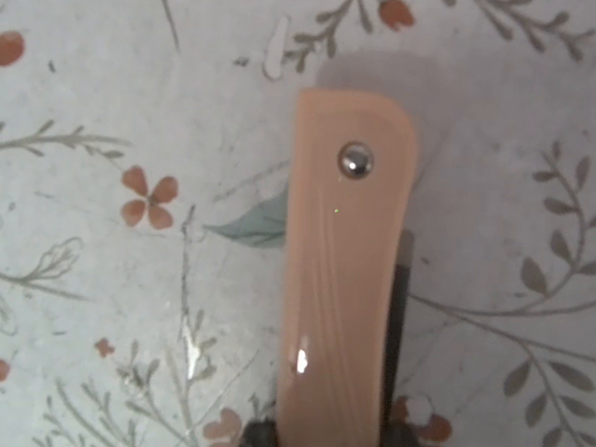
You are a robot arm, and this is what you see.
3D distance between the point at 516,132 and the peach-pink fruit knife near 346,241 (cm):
3.7
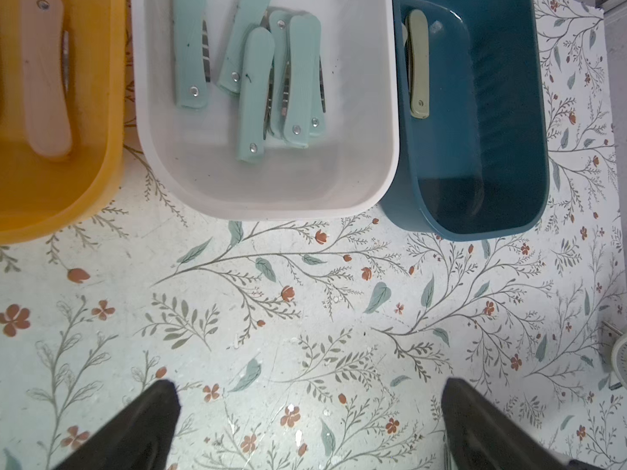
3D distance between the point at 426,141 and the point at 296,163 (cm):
14.5
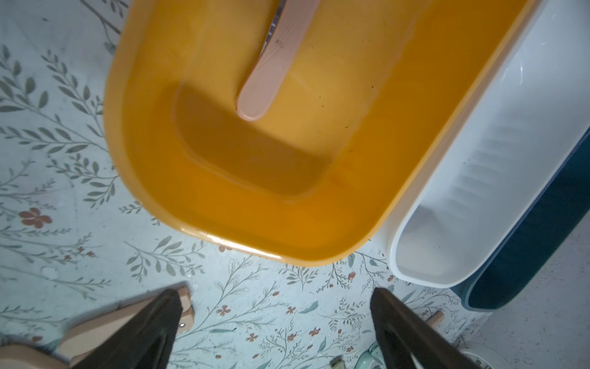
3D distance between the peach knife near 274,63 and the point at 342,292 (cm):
25.5
